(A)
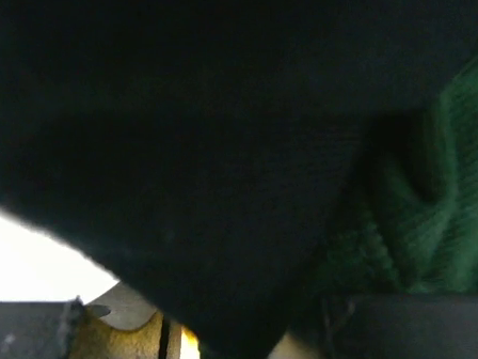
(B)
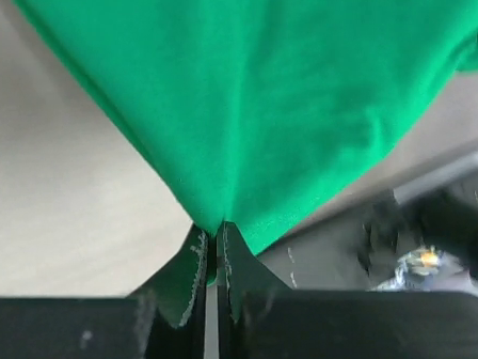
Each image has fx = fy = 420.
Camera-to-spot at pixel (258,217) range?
166 millimetres.
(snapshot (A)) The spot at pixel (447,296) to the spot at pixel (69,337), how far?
31 millimetres.
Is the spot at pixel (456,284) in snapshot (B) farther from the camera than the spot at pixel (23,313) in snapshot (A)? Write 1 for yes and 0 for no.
1
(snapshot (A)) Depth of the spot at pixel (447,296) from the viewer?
36 millimetres.
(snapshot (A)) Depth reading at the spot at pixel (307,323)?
42 millimetres.
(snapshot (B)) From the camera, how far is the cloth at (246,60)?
196 millimetres.
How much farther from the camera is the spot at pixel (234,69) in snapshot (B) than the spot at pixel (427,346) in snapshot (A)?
158 millimetres.
